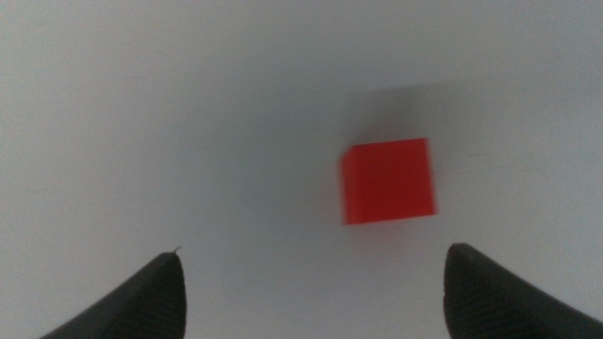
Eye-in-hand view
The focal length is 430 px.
Operator: how far is the red cube in front of gripper along the direction its pointing
a. 23.9 centimeters b. 13.7 centimeters c. 71.8 centimeters d. 41.4 centimeters
Robot: b. 13.7 centimeters
Operator: For alignment with the red cube, is a rightward move of the end effector required?
a. Yes b. No
Robot: a. Yes
